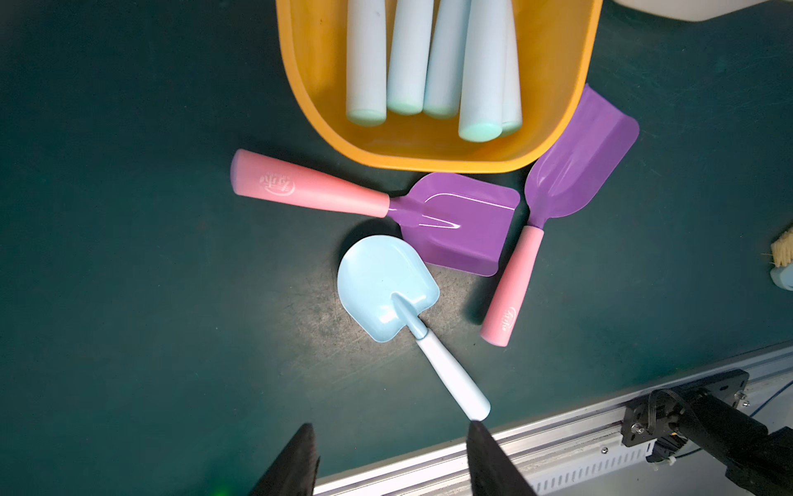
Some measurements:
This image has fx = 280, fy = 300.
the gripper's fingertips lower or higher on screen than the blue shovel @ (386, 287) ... lower
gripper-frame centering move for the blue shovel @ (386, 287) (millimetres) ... 5 left; 35 down
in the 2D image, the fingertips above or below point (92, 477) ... above
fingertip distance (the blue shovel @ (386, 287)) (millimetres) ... 139
